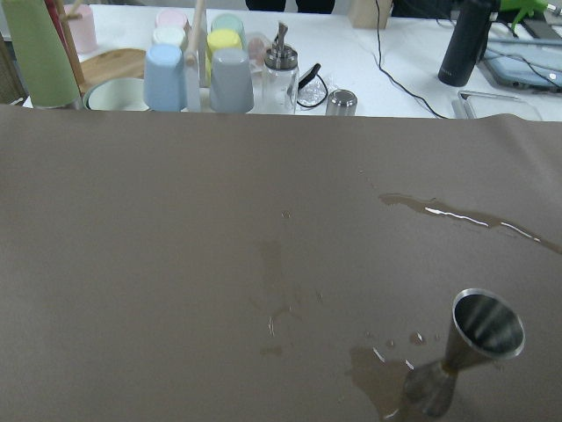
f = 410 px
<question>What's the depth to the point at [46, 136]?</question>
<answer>21.5 in</answer>
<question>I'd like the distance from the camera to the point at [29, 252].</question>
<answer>16.4 in</answer>
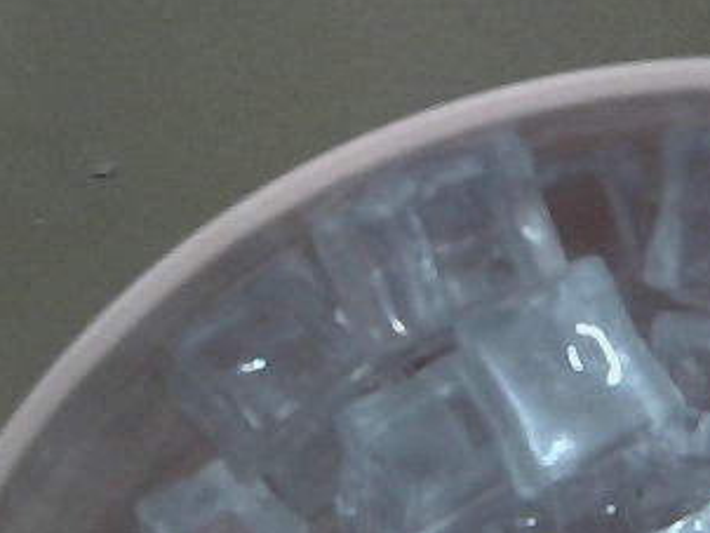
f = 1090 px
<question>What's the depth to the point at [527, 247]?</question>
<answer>5.8 in</answer>
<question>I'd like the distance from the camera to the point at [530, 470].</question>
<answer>6.2 in</answer>
